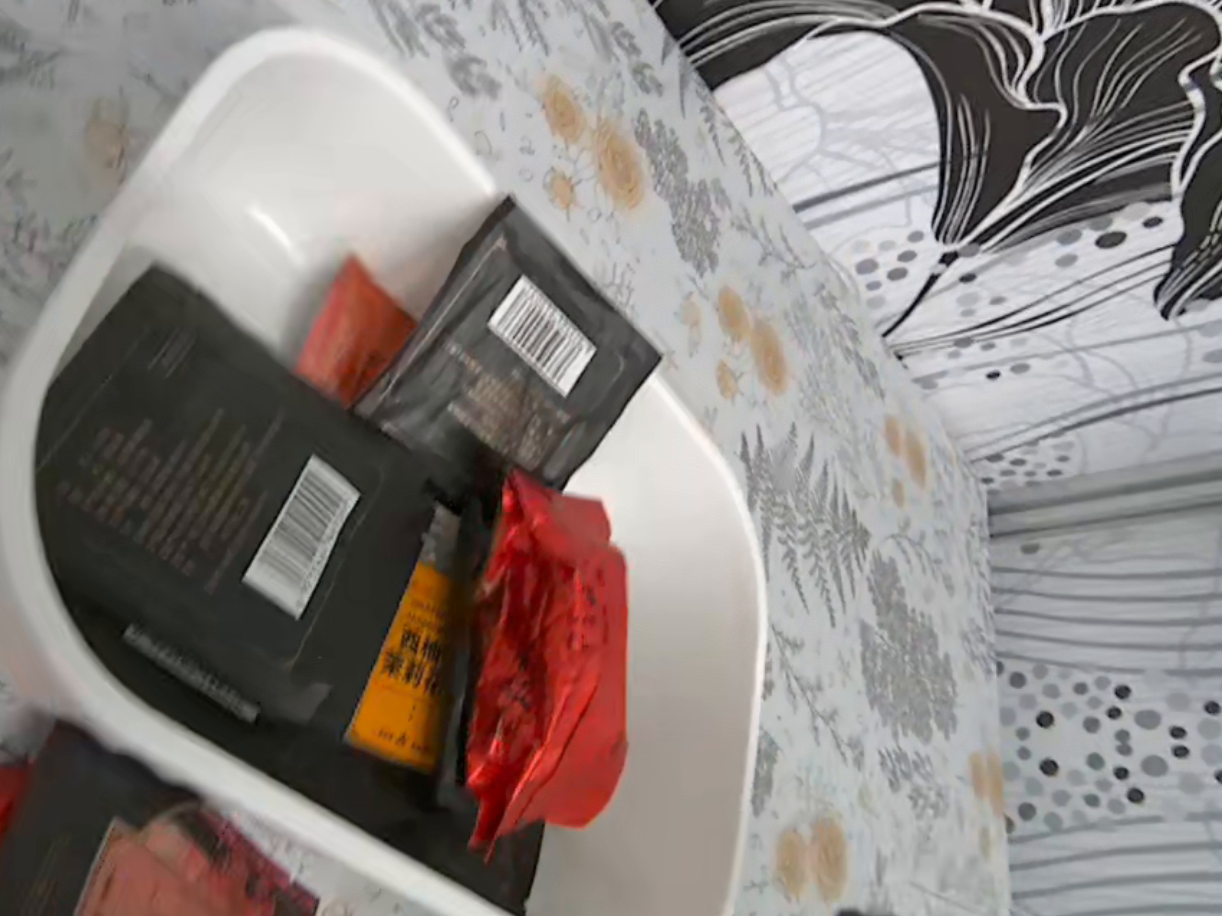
I'm wondering whether the shiny red sachet @ (544,752) is less wide than 0.02 meters.
nope

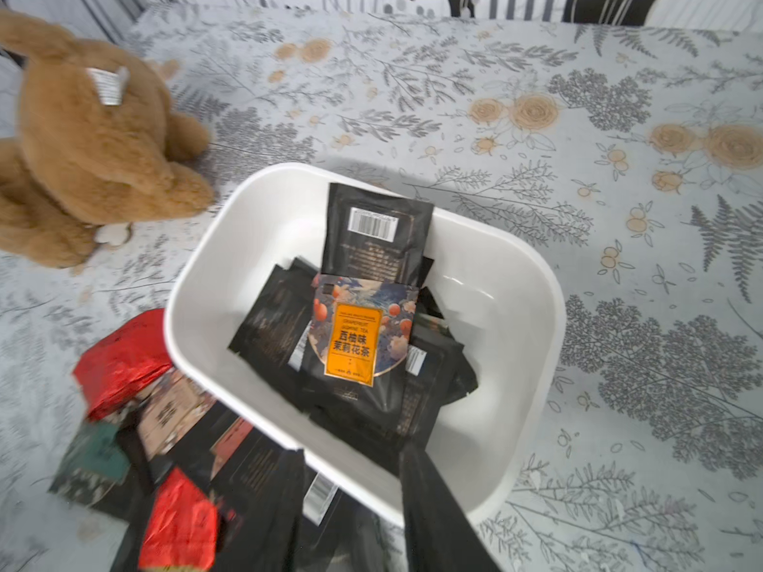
I'm wondering whether the black sachet @ (378,227) is less wide than 0.2 meters.
yep

